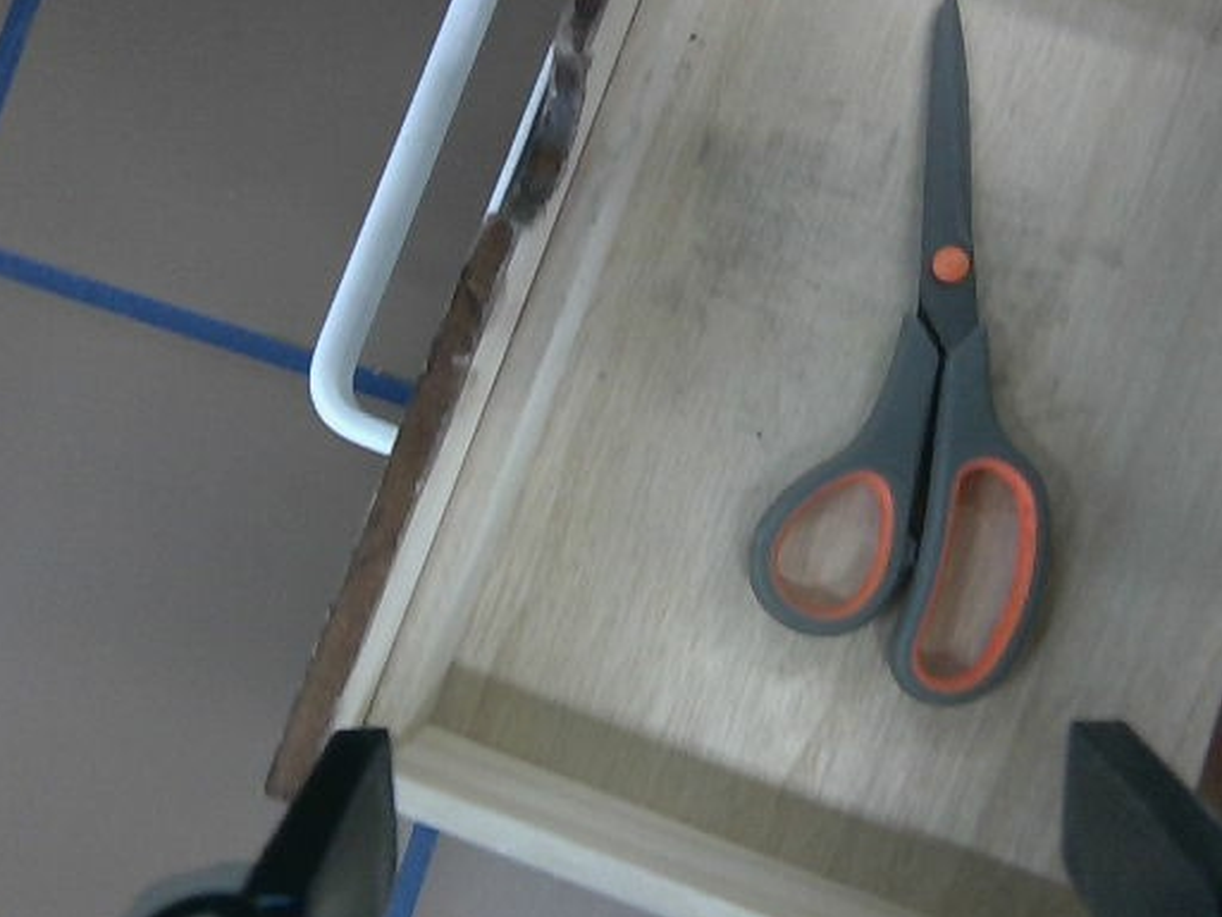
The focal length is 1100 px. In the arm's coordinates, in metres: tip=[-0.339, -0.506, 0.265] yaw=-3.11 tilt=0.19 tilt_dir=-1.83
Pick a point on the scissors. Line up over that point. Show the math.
Scissors: at (850, 533)
Spot straight below the gripper: (656, 688)
Gap right in the picture ≈ 0.053 m
Gap up in the picture ≈ 0.040 m
Picture right, in the arm's axes = (cos(yaw), sin(yaw)) = (cos(-3.11), sin(-3.11)) = (-1.000, -0.032)
Picture up, in the arm's axes = (-sin(yaw), cos(yaw)) = (0.032, -1.000)
Move = gap right * picture right + gap up * picture up = 0.053 * (-1.000, -0.032) + 0.040 * (0.032, -1.000) = (-0.052, -0.042) m
New position = tip + move = (-0.339, -0.506) + (-0.052, -0.042) = (-0.391, -0.548) m
Length of the move = sqrt((-0.052)^2 + (-0.042)^2) = 0.067 m
Lined up before moving (within 0.02 m)? 0.067 >= 0.02, so no
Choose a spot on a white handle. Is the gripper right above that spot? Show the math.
White handle: at (395, 218)
Spot straight below the gripper: (656, 688)
Gap right in the picture ≈ -0.067 m
Gap up in the picture ≈ 0.124 m
Picture right, in the arm's axes = (cos(yaw), sin(yaw)) = (cos(-3.11), sin(-3.11)) = (-1.000, -0.032)
Picture up, in the arm's axes = (-sin(yaw), cos(yaw)) = (0.032, -1.000)
Move = gap right * picture right + gap up * picture up = -0.067 * (-1.000, -0.032) + 0.124 * (0.032, -1.000) = (0.071, -0.122) m
New position = tip + move = (-0.339, -0.506) + (0.071, -0.122) = (-0.268, -0.628) m
Length of the move = sqrt(0.071^2 + (-0.122)^2) = 0.141 m
Lined up (within 0.02 m)? 0.141 >= 0.02, so no
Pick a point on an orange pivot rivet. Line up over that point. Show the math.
Orange pivot rivet: at (951, 263)
Spot straight below the gripper: (656, 688)
Gap right in the picture ≈ 0.082 m
Gap up in the picture ≈ 0.113 m
Picture right, in the arm's axes = (cos(yaw), sin(yaw)) = (cos(-3.11), sin(-3.11)) = (-1.000, -0.032)
Picture up, in the arm's axes = (-sin(yaw), cos(yaw)) = (0.032, -1.000)
Move = gap right * picture right + gap up * picture up = 0.082 * (-1.000, -0.032) + 0.113 * (0.032, -1.000) = (-0.078, -0.116) m
New position = tip + move = (-0.339, -0.506) + (-0.078, -0.116) = (-0.417, -0.622) m
Length of the move = sqrt((-0.078)^2 + (-0.116)^2) = 0.140 m
Lined up before moving (within 0.02 m)? 0.140 >= 0.02, so no
